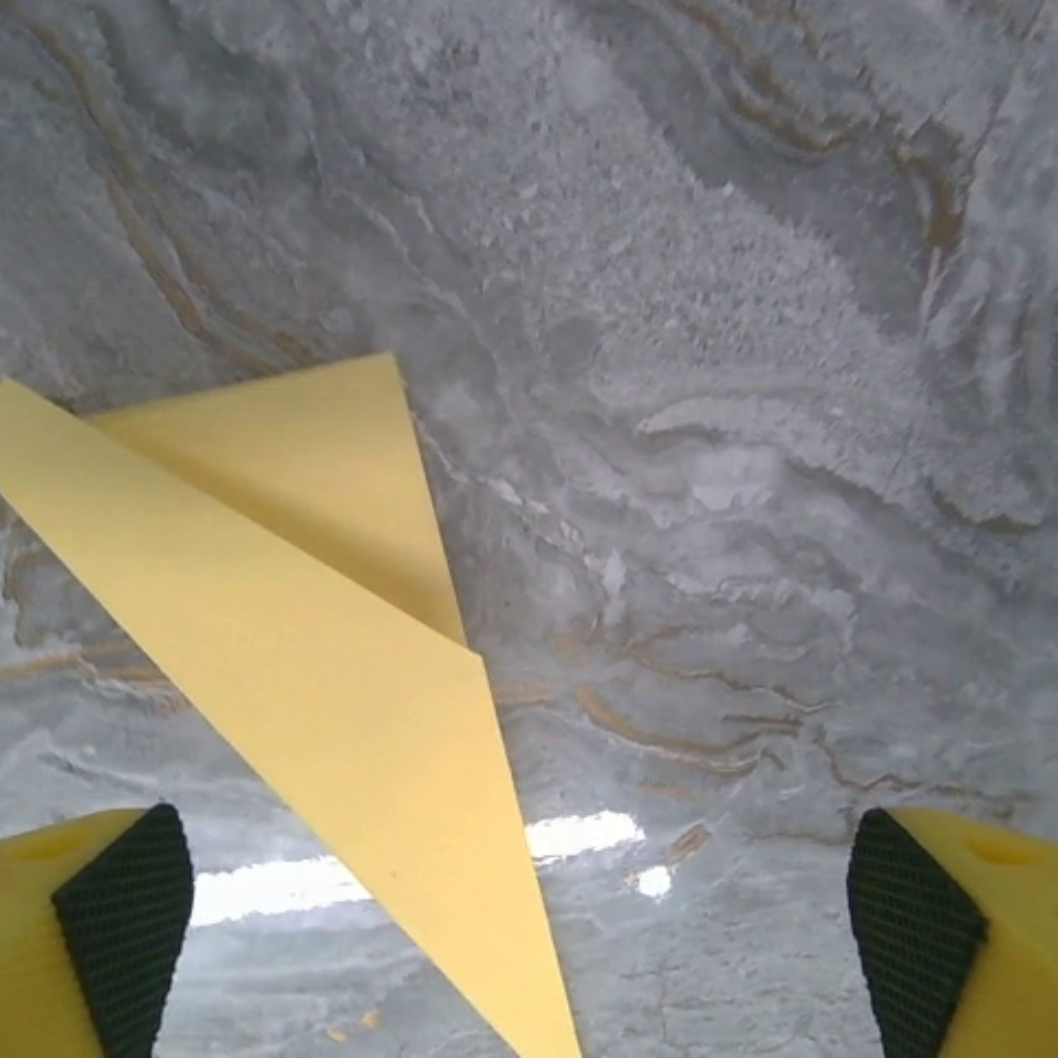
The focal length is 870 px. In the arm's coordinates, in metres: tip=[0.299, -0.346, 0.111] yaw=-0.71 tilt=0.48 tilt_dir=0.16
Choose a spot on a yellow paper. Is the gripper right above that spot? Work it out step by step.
Yellow paper: at (347, 693)
Going straight down, the gripper lands at: (385, 676)
Offset right in the image: about -0.007 m
Offset up in the image: about -0.004 m
Image right, in the arm's axes = (cos(yaw), sin(yaw)) = (cos(-0.71), sin(-0.71)) = (0.758, -0.652)
Image up, in the arm's axes = (-sin(yaw), cos(yaw)) = (0.652, 0.758)
Move = offset right * image right + offset up * image up = -0.007 * (0.758, -0.652) + (-0.004) * (0.652, 0.758) = (-0.008, 0.002) m
Target = tip + move = (0.299, -0.346) + (-0.008, 0.002) = (0.291, -0.344) m
Distance to move = sqrt((-0.008)^2 + 0.002^2) = 0.008 m
Lined up (within 0.02 m)? 0.008 < 0.02, so yes
